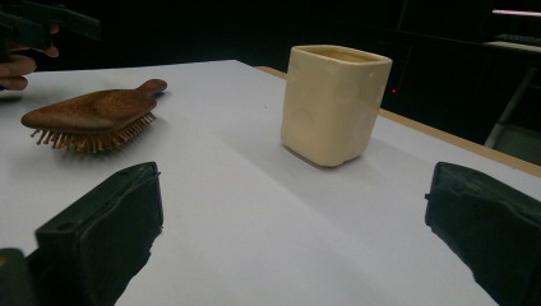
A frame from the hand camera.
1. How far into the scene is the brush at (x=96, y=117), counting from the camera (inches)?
9.6 in
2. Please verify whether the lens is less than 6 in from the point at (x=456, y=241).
yep
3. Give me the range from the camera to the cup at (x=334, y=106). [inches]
9.9 in
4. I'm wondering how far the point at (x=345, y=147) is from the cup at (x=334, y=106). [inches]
1.9 in
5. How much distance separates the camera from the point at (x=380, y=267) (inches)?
7.4 in
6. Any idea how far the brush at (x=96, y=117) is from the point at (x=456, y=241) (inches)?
10.7 in
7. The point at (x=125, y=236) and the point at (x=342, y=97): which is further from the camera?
the point at (x=342, y=97)
